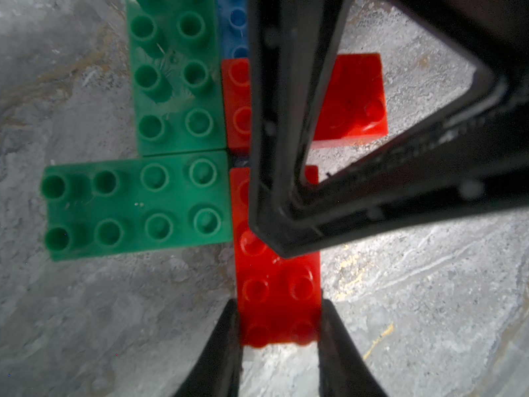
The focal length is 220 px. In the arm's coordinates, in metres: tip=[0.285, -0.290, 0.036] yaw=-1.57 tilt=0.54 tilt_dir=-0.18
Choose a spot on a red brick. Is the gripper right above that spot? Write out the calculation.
Red brick: at (279, 282)
Going straight down, the gripper lands at: (277, 290)
Gap right in the image: about -0.002 m
Gap up in the image: about 0.017 m
Image right, in the arm's axes = (cos(yaw), sin(yaw)) = (cos(-1.57), sin(-1.57)) = (0.001, -1.000)
Image up, in the arm's axes = (-sin(yaw), cos(yaw)) = (1.000, 0.001)
Move = gap right * image right + gap up * image up = -0.002 * (0.001, -1.000) + 0.017 * (1.000, 0.001) = (0.017, 0.002) m
Goal = tip + move = (0.285, -0.290) + (0.017, 0.002) = (0.302, -0.288) m
Length of the move = sqrt(0.017^2 + 0.002^2) = 0.017 m
Lined up (within 0.02 m)? 0.017 < 0.02, so yes
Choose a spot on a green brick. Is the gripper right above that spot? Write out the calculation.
Green brick: at (179, 75)
Going straight down, the gripper lands at: (277, 290)
Gap right in the image: about -0.040 m
Gap up in the image: about 0.089 m
Image right, in the arm's axes = (cos(yaw), sin(yaw)) = (cos(-1.57), sin(-1.57)) = (0.001, -1.000)
Image up, in the arm's axes = (-sin(yaw), cos(yaw)) = (1.000, 0.001)
Move = gap right * image right + gap up * image up = -0.040 * (0.001, -1.000) + 0.089 * (1.000, 0.001) = (0.089, 0.040) m
Goal = tip + move = (0.285, -0.290) + (0.089, 0.040) = (0.374, -0.250) m
Length of the move = sqrt(0.089^2 + 0.040^2) = 0.098 m
Lined up (within 0.02 m)? 0.098 >= 0.02, so no
